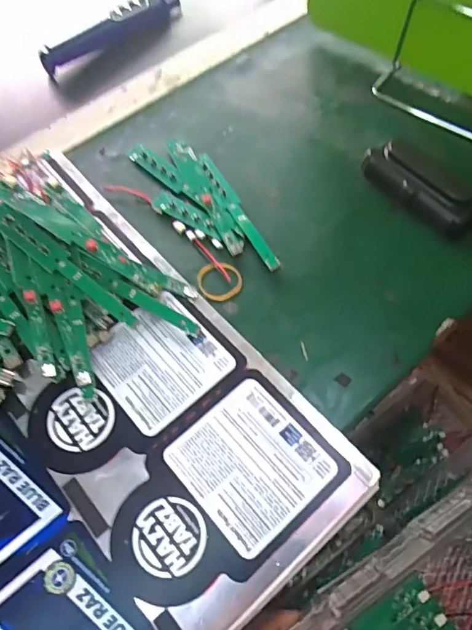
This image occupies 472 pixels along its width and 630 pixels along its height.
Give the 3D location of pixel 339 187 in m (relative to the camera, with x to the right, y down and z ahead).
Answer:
(0.090, -0.111, 0.422)

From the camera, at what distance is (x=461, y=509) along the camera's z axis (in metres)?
0.41

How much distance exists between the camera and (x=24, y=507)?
29.6 centimetres

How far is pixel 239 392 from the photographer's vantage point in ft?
1.07

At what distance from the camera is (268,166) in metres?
0.44

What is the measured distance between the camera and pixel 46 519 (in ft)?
0.96

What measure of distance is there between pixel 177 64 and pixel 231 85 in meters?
0.07

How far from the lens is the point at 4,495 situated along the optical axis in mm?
299

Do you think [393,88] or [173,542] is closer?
[173,542]

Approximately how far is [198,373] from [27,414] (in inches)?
4.62

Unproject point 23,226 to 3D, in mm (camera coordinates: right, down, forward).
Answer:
(-153, -63, 350)

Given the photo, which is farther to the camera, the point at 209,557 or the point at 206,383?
the point at 206,383

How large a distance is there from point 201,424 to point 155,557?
82mm

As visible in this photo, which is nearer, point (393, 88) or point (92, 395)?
point (92, 395)

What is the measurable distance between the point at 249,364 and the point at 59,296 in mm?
142

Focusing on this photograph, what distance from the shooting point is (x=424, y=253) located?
0.39m

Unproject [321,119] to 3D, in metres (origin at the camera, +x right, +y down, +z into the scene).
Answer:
(0.081, -0.187, 0.464)

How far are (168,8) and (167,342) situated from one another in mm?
421

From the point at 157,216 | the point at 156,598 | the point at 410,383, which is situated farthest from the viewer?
the point at 410,383

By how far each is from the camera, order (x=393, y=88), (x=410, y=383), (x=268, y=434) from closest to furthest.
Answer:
(x=268, y=434)
(x=393, y=88)
(x=410, y=383)

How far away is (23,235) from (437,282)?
312mm

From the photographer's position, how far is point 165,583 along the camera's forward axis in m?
0.28

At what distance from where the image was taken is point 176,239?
1.314 feet
